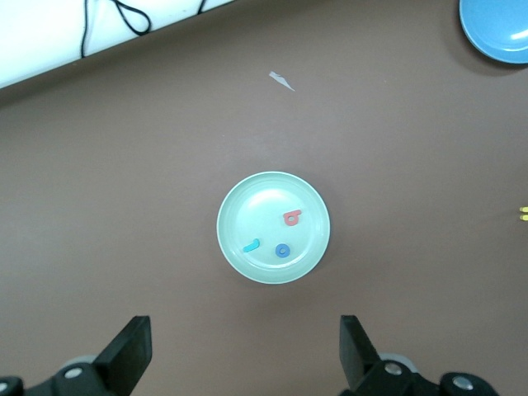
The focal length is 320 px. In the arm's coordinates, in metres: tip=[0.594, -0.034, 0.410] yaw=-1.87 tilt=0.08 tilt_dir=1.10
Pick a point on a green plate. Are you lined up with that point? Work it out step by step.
Green plate: at (240, 203)
Spot straight below the gripper: (279, 218)
Gap right in the image ≈ -0.070 m
Gap up in the image ≈ 0.030 m
Image right, in the arm's axes = (cos(yaw), sin(yaw)) = (cos(-1.87), sin(-1.87)) = (-0.295, -0.956)
Image up, in the arm's axes = (-sin(yaw), cos(yaw)) = (0.956, -0.295)
Move = gap right × image right + gap up × image up = -0.070 × (-0.295, -0.956) + 0.030 × (0.956, -0.295) = (0.049, 0.058) m
Goal = tip + move = (0.594, -0.034) + (0.049, 0.058) = (0.643, 0.024) m
Distance to move = √(0.049² + 0.058²) = 0.076 m
Lined up (within 0.02 m)? 0.076 ≥ 0.02, so no
